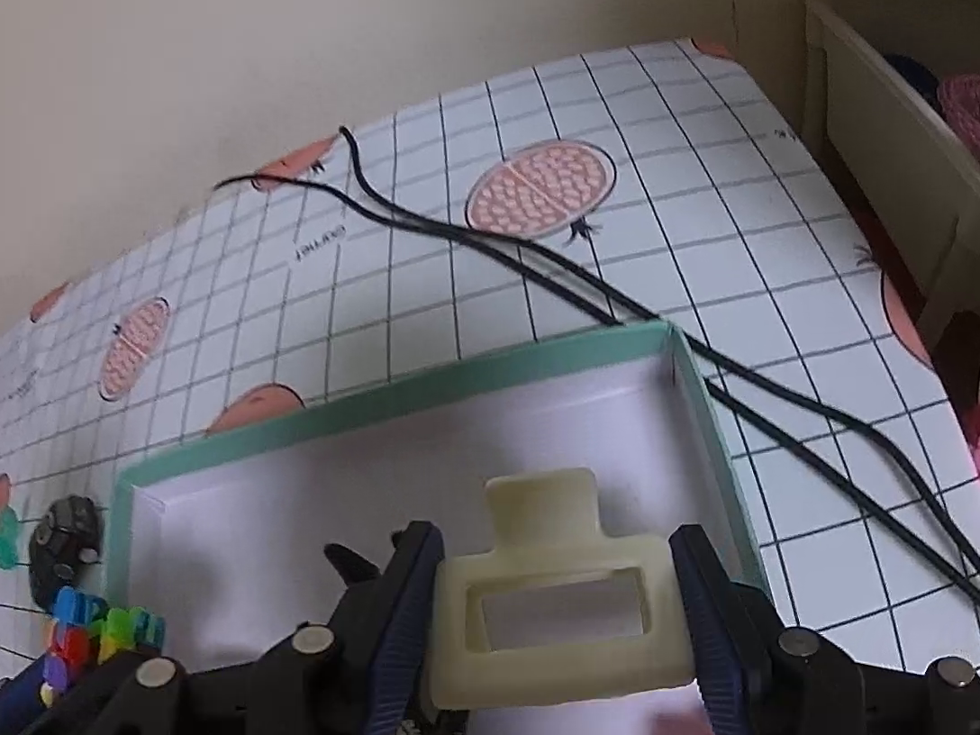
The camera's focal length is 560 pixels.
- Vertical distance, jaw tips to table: 3.6 cm.
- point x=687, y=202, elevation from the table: 0.0 cm.
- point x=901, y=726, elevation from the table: 7.9 cm.
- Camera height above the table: 16.5 cm.
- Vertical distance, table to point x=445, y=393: 2.1 cm.
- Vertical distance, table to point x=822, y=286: 0.0 cm.
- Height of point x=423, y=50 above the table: 1.8 cm.
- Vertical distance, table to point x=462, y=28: 2.5 cm.
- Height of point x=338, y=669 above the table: 8.9 cm.
